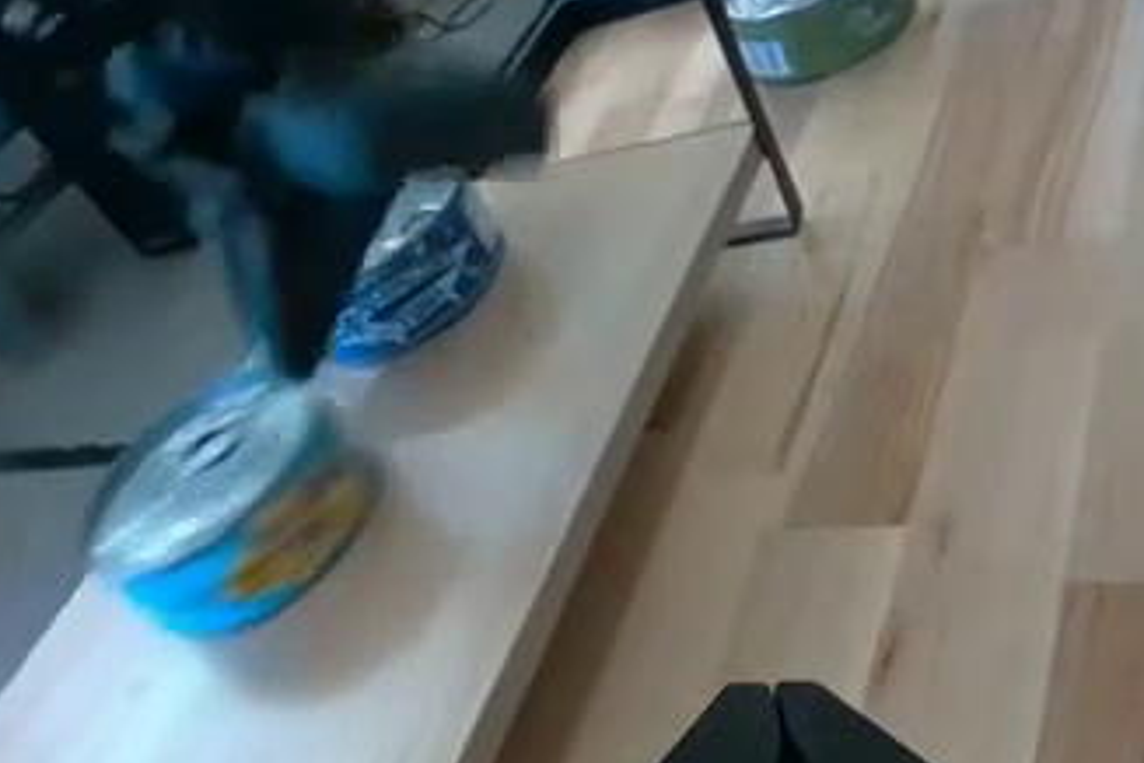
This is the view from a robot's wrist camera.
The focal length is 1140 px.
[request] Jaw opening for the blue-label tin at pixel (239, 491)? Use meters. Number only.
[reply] 0.076
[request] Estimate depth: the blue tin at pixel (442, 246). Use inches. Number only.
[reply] 15.3
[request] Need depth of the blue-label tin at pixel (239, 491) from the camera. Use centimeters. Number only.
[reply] 31.6
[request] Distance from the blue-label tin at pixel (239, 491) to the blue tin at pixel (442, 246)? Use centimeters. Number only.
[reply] 12.0
